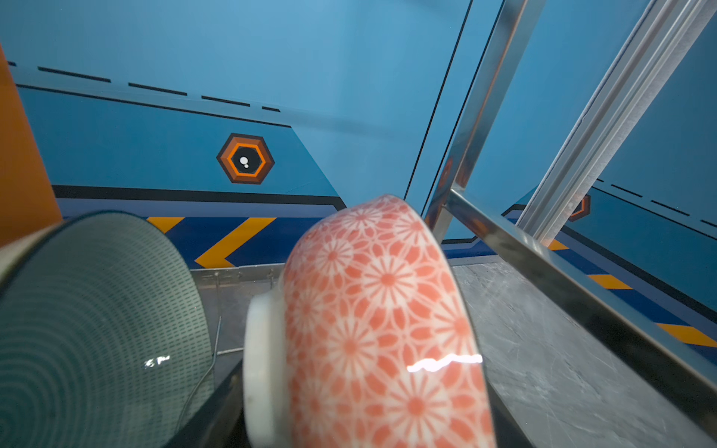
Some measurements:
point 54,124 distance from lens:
6.8 inches
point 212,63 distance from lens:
7.4 inches
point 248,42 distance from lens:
7.4 inches
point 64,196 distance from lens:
7.6 inches
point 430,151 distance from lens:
11.8 inches
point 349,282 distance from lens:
2.7 inches
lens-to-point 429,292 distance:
2.5 inches
